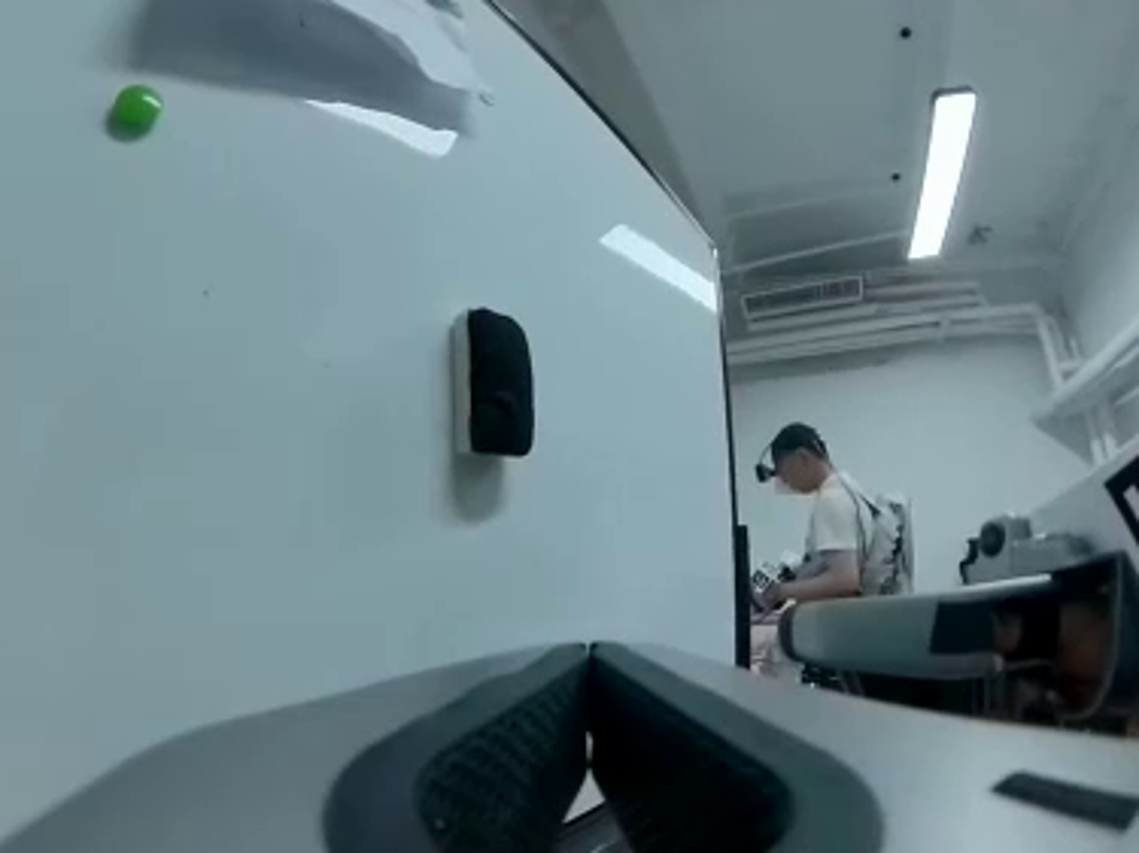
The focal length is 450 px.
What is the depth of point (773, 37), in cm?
195.2
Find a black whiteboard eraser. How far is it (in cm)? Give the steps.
Pixel: (490, 344)
Opposite edges: (493, 314), (493, 453)
Span in pixels = 453 − 314 = 139 px
True span ≈ 10.1 cm
Distance from the camera = focal length × true span ÷ span in pixels = 450 × 10.1 ÷ 139 = 32.7 cm
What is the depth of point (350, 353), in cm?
26.7
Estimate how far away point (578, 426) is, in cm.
43.5
